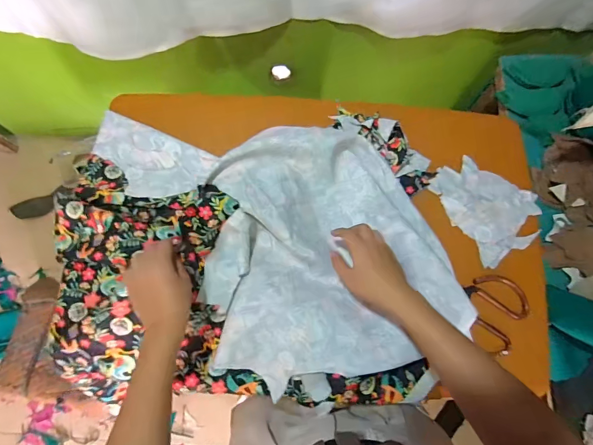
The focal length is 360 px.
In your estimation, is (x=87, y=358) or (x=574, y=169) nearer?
(x=87, y=358)

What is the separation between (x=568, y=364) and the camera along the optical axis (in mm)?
597

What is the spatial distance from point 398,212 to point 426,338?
8.55 inches

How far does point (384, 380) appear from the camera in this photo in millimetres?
513

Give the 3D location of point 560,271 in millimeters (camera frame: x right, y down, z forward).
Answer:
(491, 90, 661)

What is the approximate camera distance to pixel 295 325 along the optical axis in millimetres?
493

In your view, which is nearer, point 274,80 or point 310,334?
point 310,334

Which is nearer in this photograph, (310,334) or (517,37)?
(310,334)

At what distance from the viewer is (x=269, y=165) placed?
1.793ft

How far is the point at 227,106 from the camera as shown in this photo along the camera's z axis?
0.953m

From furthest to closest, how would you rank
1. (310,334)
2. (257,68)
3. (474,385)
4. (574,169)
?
(257,68)
(574,169)
(310,334)
(474,385)

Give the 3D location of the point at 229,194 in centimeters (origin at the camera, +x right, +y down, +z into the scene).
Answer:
(-9.6, -4.1, 51.3)

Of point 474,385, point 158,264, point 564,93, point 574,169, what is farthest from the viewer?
point 564,93

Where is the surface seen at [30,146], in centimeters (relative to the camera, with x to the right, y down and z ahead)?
(-98.4, -28.0, 131.6)

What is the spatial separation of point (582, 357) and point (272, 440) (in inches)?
20.94

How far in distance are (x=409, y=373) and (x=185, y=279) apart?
13.75 inches

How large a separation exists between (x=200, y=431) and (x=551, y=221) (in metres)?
1.137

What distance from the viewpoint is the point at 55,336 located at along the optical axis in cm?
52.0

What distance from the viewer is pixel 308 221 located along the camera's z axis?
1.852 ft

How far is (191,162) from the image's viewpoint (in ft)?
1.942

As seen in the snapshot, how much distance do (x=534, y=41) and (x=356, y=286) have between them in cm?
77.0

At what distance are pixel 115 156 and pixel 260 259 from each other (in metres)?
0.306

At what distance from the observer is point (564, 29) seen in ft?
2.518
